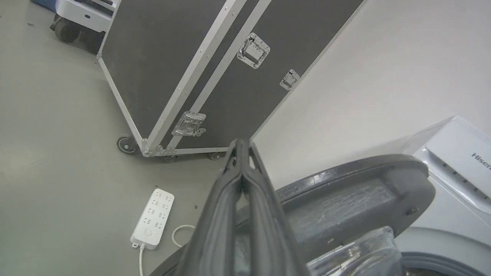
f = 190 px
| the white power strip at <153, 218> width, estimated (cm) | 10 |
